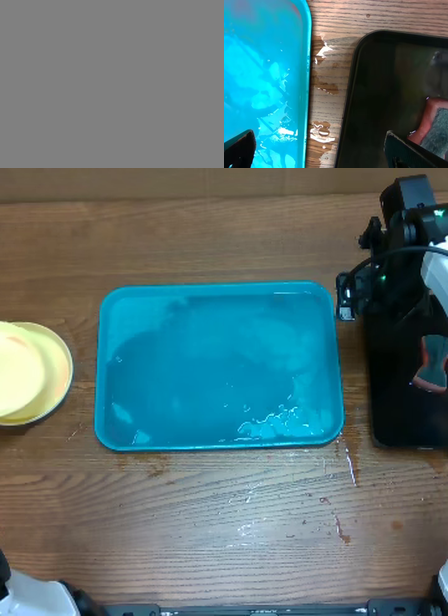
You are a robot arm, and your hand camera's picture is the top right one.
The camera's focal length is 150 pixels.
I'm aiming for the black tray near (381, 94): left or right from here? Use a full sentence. To center on the black tray near (381, 94), the arm must translate right.
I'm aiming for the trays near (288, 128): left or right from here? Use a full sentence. To center on the trays near (288, 128), the arm must translate left.
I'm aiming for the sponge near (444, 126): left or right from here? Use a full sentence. To center on the sponge near (444, 126), the arm must translate right.
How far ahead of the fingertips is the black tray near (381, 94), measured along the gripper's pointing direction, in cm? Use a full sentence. The along-axis distance from the fingertips to the black tray near (381, 94) works out to 9.4 centimeters.
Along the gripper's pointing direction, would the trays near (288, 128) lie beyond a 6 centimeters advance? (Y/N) Y.
